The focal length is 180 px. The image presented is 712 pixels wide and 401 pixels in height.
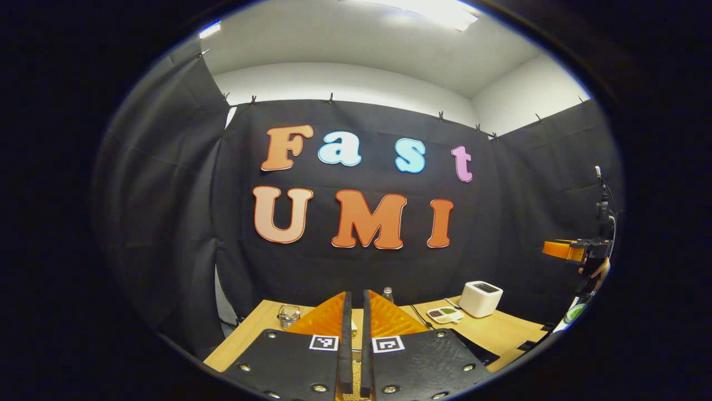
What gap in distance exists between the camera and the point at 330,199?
842 mm

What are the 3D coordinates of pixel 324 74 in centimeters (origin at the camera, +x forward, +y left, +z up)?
(124.5, 30.1, 139.1)

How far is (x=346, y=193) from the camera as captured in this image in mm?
841

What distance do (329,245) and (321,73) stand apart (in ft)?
5.633

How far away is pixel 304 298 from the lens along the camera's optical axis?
2.628 feet

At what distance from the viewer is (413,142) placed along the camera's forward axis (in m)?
0.883

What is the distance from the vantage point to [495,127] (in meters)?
1.208

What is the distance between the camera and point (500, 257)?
0.879 m

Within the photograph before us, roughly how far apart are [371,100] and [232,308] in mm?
2057

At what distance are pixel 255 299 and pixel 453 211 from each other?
1.302 meters

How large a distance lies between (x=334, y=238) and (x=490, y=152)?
1266mm

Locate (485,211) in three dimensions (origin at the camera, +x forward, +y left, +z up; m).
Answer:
(0.930, -0.840, -0.055)

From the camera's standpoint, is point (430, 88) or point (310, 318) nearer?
point (310, 318)

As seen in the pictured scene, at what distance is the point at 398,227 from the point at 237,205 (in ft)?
2.849

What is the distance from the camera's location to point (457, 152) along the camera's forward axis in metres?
0.903

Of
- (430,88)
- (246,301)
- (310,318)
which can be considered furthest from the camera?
(430,88)

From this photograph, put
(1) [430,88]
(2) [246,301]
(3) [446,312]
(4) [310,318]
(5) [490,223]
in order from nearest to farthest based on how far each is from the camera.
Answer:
(4) [310,318], (3) [446,312], (2) [246,301], (5) [490,223], (1) [430,88]

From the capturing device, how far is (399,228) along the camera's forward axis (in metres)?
0.856

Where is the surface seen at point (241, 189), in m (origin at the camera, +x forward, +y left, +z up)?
(0.816, 0.623, 0.088)

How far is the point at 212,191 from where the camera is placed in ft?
2.438

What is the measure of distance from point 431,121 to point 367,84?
0.853 meters

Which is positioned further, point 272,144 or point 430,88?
point 430,88

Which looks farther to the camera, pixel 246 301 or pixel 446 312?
pixel 246 301
